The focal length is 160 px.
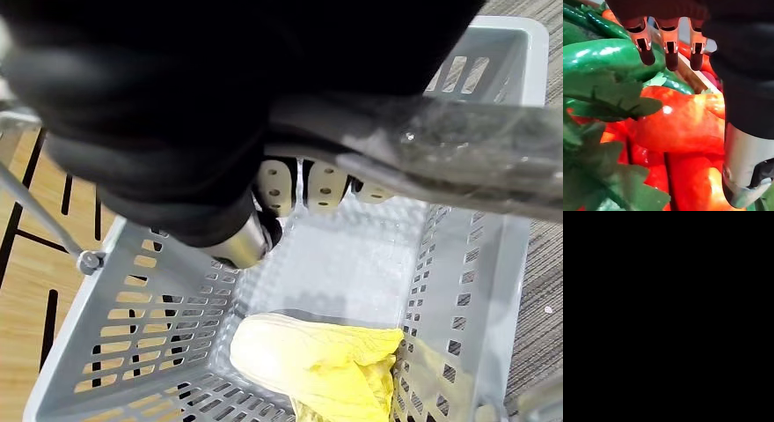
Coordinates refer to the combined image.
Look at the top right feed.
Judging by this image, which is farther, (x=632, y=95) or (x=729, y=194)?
(x=632, y=95)

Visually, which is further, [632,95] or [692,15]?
[632,95]

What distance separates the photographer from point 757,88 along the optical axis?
0.049 metres

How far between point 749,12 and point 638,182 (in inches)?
3.72

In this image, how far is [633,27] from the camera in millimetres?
112

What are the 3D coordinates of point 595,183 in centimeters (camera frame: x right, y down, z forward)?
(-3.9, 4.2, 9.3)

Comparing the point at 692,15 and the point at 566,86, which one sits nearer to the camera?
the point at 692,15

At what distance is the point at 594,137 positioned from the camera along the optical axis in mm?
105

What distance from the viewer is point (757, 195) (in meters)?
0.072

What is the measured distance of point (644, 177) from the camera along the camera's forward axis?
0.096m

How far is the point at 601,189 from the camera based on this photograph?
0.299ft

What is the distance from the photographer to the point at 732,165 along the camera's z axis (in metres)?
0.073

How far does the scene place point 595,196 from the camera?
89 millimetres

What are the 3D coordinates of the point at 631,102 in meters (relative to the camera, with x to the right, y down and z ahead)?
(-0.025, -0.002, 0.115)

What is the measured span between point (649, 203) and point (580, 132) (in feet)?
0.192

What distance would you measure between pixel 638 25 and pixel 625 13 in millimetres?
27

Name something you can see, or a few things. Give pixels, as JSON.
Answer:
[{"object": "glossy red peppers", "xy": [678, 123]}]
